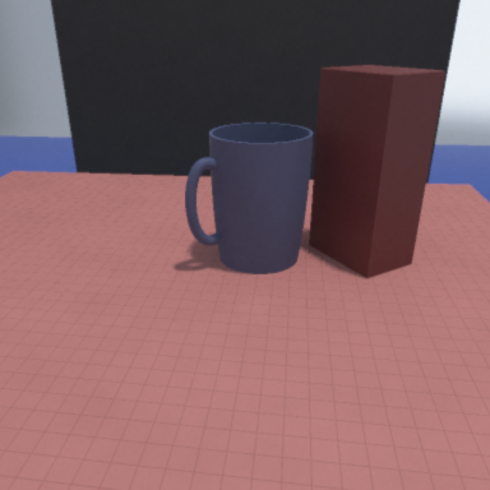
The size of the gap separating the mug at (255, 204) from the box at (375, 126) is 13 millimeters.
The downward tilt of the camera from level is 25 deg.
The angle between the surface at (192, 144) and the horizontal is 90 deg.
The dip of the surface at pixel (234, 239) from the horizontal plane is 85 deg.
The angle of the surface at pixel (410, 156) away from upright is 0 deg.
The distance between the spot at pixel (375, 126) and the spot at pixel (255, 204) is 113 millimeters.
